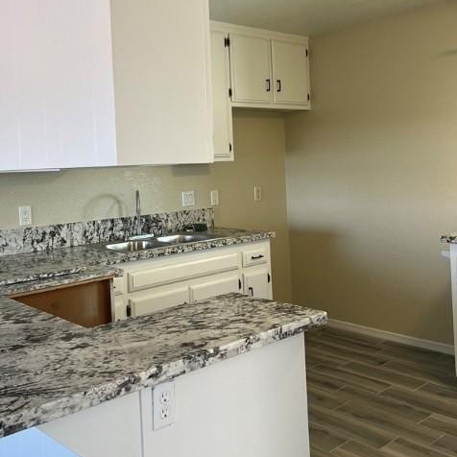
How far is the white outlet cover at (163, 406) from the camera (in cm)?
114.2
